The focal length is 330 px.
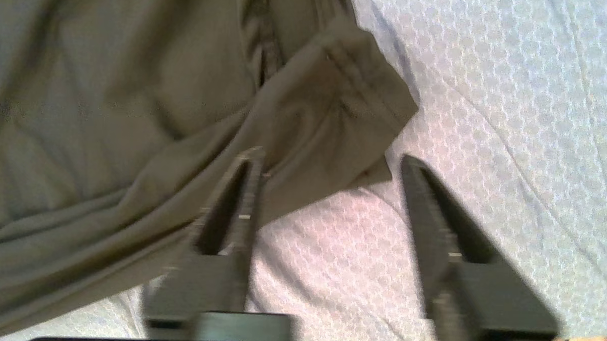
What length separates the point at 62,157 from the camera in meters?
0.202

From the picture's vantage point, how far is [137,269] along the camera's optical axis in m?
0.203

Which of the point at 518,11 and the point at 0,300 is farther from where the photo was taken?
the point at 0,300

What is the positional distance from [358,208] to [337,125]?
2.04 inches

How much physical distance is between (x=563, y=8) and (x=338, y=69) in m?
0.112

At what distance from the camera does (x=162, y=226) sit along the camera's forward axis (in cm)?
18.9

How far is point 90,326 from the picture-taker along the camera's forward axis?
23.3 centimetres

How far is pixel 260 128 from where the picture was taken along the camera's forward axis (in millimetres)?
153

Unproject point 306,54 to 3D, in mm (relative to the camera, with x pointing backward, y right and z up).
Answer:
(-144, 1, 52)

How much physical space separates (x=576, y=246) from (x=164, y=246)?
227 millimetres

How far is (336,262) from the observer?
0.190 metres

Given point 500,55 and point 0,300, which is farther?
point 0,300

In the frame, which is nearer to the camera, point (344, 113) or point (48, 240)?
point (344, 113)

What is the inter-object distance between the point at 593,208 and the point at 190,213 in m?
0.211

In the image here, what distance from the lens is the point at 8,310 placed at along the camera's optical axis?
0.236m

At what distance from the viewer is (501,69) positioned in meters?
0.161

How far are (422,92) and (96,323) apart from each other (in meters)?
0.267

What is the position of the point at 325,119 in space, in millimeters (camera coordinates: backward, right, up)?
(-156, 10, 24)

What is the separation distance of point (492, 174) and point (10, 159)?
293mm

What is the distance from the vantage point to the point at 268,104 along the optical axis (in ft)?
0.487

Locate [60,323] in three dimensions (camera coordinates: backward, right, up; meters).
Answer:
(-0.237, -0.180, -0.113)
